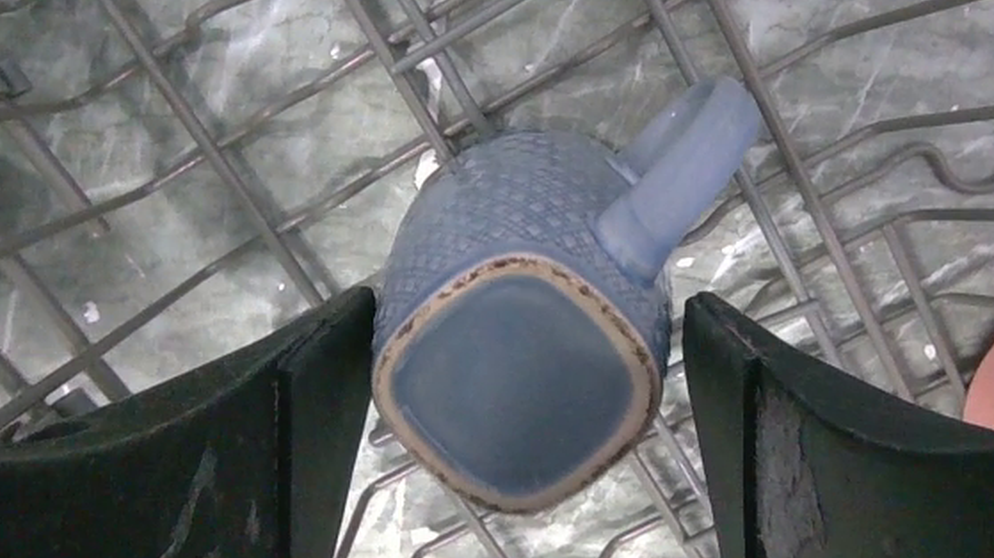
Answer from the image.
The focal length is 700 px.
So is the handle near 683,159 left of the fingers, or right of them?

right

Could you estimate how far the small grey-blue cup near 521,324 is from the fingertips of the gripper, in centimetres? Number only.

3.9

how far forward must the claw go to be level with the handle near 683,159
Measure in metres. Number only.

0.011

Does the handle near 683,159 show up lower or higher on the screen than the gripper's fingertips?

higher

